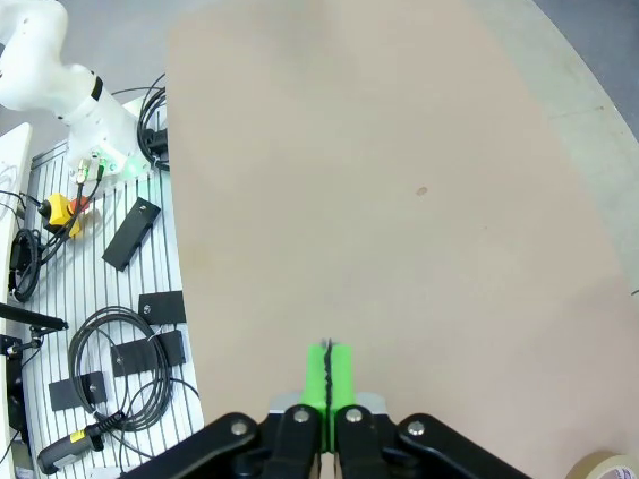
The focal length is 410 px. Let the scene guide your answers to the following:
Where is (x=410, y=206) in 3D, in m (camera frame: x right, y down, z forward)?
(0.121, -0.044, 0.527)

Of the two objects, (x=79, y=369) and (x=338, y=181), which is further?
(x=79, y=369)

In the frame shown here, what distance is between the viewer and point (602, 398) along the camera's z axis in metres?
0.393

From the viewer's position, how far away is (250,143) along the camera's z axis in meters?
0.609

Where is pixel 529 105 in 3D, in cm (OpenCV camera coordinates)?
(33.0, -21.2, 55.5)

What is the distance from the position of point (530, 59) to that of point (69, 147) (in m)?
1.910

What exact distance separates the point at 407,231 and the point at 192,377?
0.432m

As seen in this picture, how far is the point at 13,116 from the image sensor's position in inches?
88.42

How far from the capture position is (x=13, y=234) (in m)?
0.774

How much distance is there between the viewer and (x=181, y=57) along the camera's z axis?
72.5 centimetres

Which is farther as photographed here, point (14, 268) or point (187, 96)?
point (14, 268)

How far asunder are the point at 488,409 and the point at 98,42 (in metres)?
2.913

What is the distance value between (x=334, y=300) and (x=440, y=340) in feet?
0.456

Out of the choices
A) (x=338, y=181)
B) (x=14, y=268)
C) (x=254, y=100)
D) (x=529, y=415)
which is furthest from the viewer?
(x=14, y=268)

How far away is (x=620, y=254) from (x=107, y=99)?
5.630 feet

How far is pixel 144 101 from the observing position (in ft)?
2.831

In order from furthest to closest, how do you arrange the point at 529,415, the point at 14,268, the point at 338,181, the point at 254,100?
1. the point at 14,268
2. the point at 254,100
3. the point at 338,181
4. the point at 529,415

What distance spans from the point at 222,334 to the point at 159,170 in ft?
1.503

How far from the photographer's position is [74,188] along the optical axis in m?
0.838

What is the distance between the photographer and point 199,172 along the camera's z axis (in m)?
0.607

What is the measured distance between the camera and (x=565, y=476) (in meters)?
0.369

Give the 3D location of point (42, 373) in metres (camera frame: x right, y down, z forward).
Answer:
(-0.591, 0.280, 0.687)

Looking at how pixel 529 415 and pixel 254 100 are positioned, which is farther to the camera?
pixel 254 100
